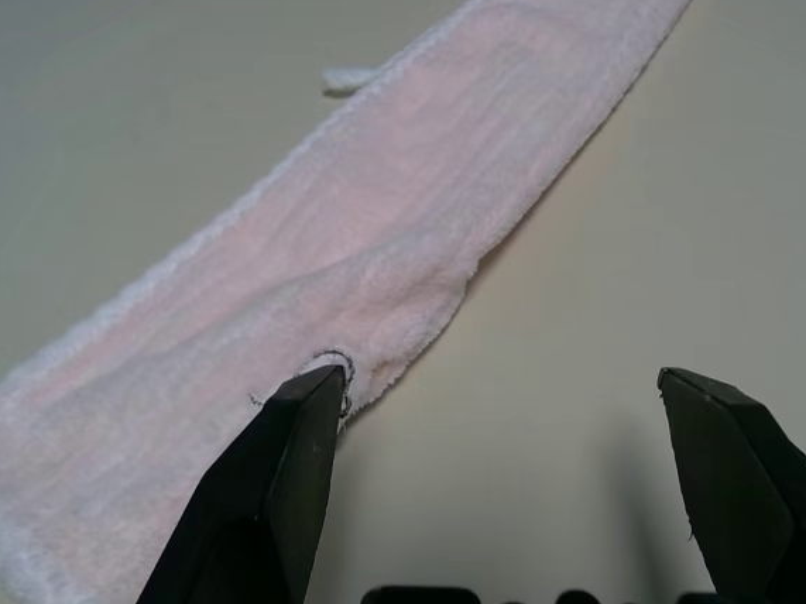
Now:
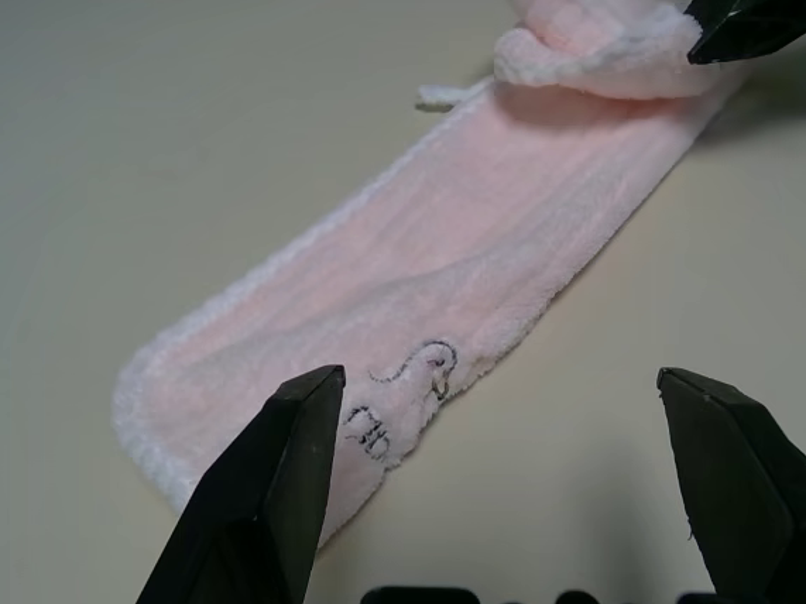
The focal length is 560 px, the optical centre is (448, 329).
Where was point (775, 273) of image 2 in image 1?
[704, 241]
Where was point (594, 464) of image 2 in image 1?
[505, 479]
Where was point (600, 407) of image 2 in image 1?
[512, 411]
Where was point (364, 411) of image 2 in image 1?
hidden
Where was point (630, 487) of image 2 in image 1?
[544, 503]
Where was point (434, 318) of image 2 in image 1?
[324, 325]
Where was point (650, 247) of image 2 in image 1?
[568, 225]
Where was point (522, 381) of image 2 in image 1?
[427, 389]
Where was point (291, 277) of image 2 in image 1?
[171, 292]
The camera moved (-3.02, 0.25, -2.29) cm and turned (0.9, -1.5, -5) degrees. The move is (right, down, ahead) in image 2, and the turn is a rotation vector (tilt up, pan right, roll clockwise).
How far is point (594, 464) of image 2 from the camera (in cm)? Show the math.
Match in image 1: (505, 479)
Lens distortion: small
Without the rotation = (505, 479) rotated by (-0.9, 1.5, 5) degrees = (506, 494)
Parallax in x = 506 − 594 = -88 px
Pixels from centre = 506 − 448 = 58 px
Depth = (focal length × move right − pixels from centre × move ahead) / parallax = (560 × (-3.02) − 58 × (-2.29)) / (-88) = (-1691.2 − (-132.82)) / (-88) = -1558.38 / (-88) = 17.7 cm
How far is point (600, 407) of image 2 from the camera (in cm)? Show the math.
Match in image 1: (512, 411)
Lens distortion: small
Without the rotation = (512, 411) rotated by (-0.9, 1.5, 5) degrees = (519, 426)
Parallax in x = 519 − 600 = -81 px
Pixels from centre = 519 − 448 = 71 px
Depth = (focal length × move right − pixels from centre × move ahead) / parallax = (560 × (-3.02) − 71 × (-2.29)) / (-81) = (-1691.2 − (-162.59)) / (-81) = -1528.61 / (-81) = 18.9 cm
